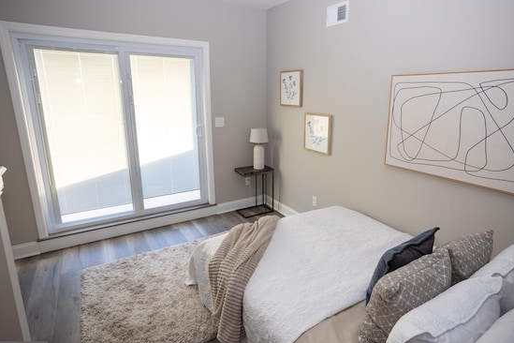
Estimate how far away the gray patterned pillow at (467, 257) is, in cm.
139.8
